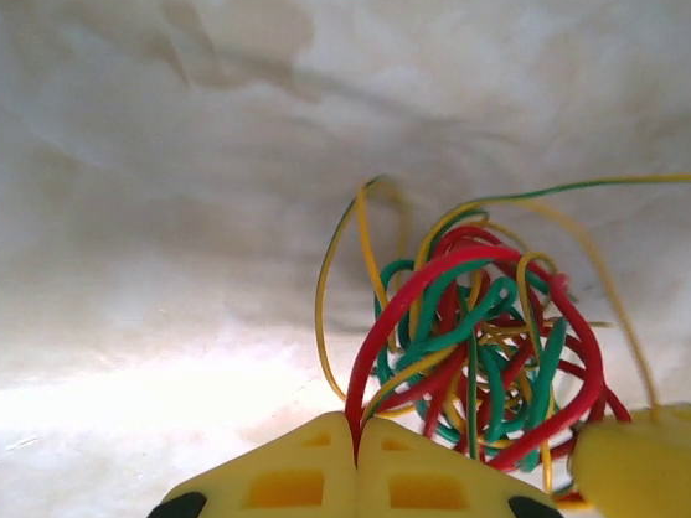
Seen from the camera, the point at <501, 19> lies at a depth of 154 mm.
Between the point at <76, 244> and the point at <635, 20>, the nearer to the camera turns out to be the point at <76, 244>.
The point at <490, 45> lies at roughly 155 mm from the camera.
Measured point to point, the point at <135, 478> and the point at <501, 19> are 180 mm apart.
